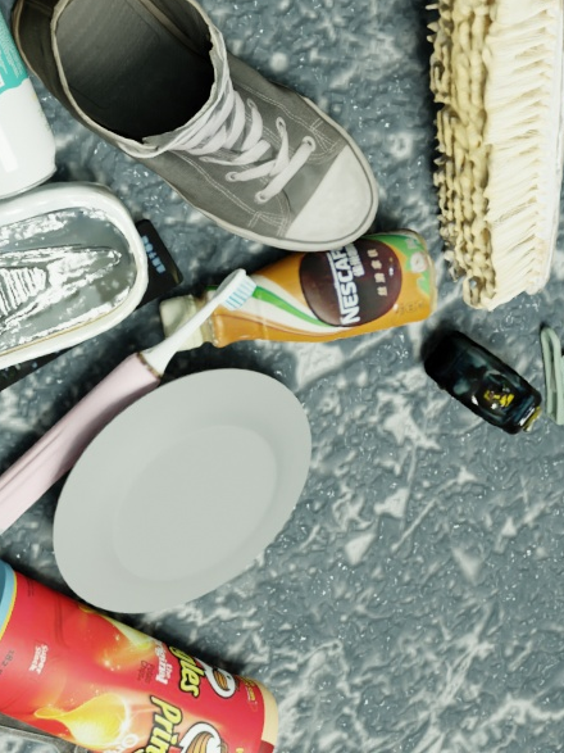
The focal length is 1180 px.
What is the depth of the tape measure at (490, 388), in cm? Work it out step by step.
Edge pixels: (430, 342), (535, 421)
Actual span: about 8.7 cm
Span in pixels = sqrt((535 - 430)^2 + (421 - 342)^2) = 131 px
Depth = focal length * actual span / span in pixels = 1180 * 8.7 / 131 = 78.4 cm
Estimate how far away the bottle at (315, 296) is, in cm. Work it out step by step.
Edge pixels: (165, 333), (435, 266)
Actual span: about 17.0 cm
Span in pixels = sqrt((435 - 165)^2 + (333 - 266)^2) = 278 px
Depth = focal length * actual span / span in pixels = 1180 * 17.0 / 278 = 72.2 cm
